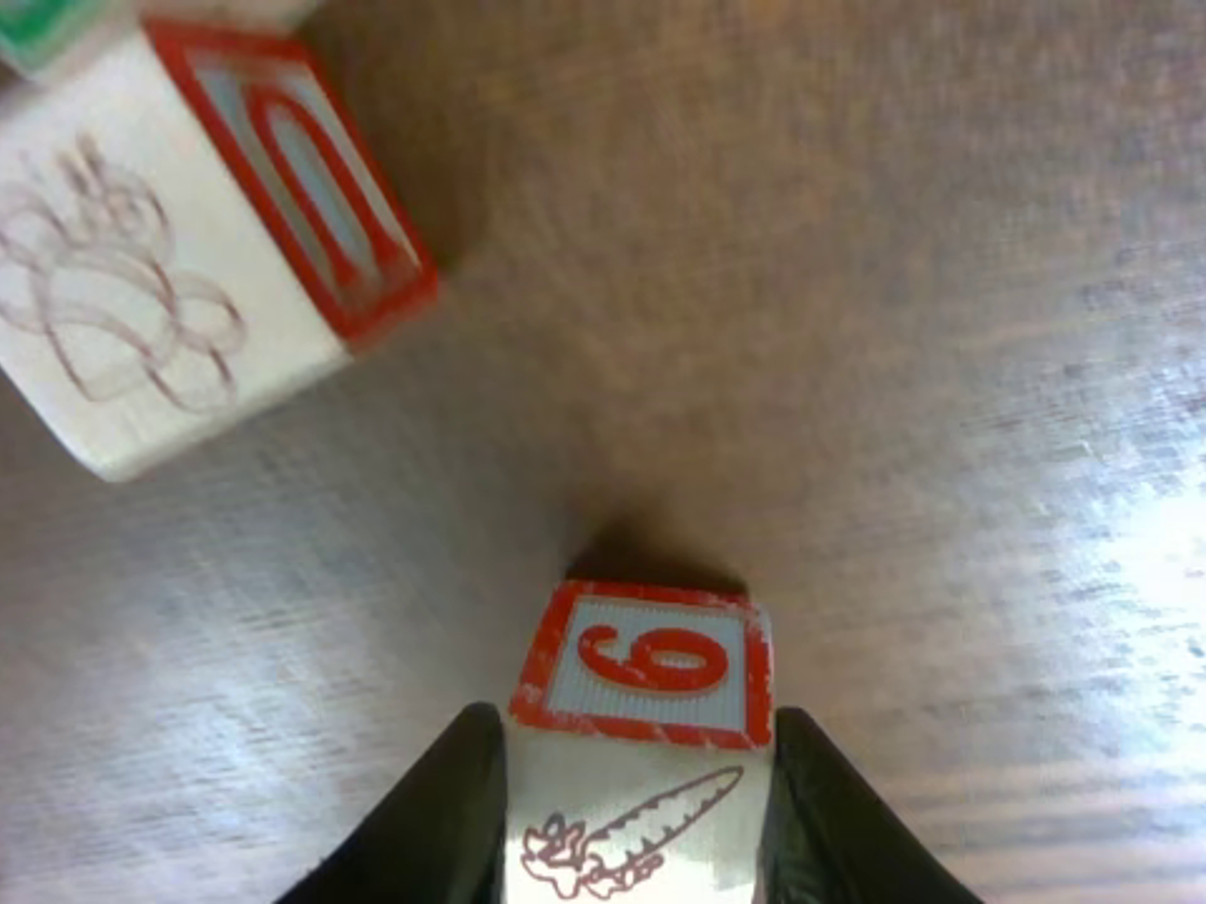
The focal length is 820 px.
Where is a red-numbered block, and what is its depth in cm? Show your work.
Location: (641, 704)
Endpoints: (508, 742), (769, 747)
Apparent size = √((769 - 508)² + (747 - 742)²) = 261 px
Actual size ≈ 2.7 cm
Depth = focal length × actual size / apparent size = 820 × 2.7 / 261 = 8.5 cm
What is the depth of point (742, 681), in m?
0.10
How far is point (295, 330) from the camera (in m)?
0.07
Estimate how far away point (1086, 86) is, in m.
0.09
